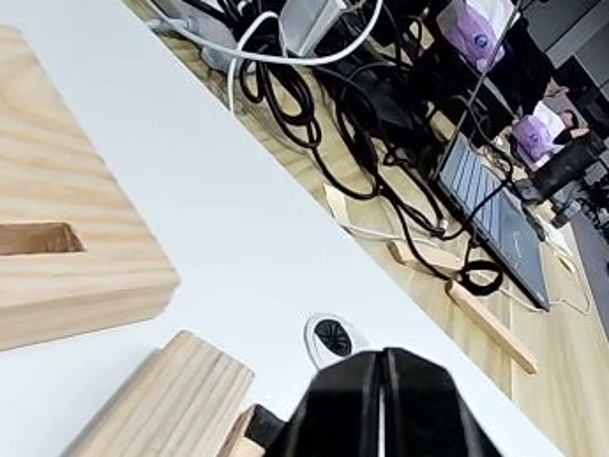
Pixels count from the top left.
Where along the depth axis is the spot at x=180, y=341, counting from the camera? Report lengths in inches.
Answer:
8.4 inches from the camera.
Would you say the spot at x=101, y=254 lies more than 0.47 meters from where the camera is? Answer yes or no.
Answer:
No.
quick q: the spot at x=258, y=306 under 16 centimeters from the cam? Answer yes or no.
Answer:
No.
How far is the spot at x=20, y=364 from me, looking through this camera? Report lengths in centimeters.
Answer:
Close to 19.0 centimeters.
